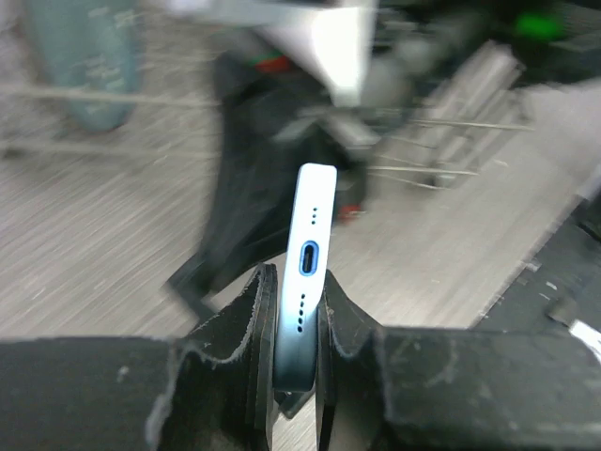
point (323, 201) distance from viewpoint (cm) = 11
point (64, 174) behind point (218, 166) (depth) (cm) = 22
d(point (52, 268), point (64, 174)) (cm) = 11
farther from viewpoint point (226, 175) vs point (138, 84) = point (138, 84)
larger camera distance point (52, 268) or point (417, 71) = point (52, 268)
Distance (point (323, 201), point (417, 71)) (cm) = 9
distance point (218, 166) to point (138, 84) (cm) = 29
